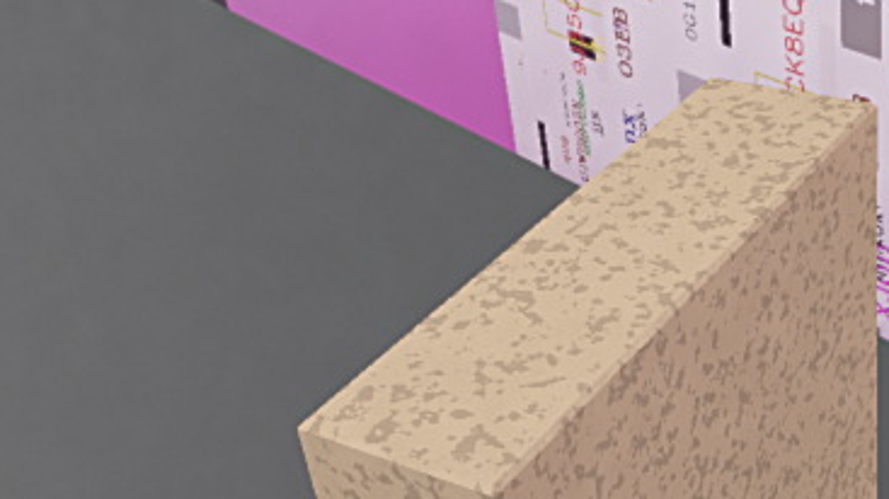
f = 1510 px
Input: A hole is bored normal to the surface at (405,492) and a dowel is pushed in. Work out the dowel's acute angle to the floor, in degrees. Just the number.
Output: 0
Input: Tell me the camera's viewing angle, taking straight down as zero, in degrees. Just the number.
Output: 60
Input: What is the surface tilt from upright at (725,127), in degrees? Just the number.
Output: 90
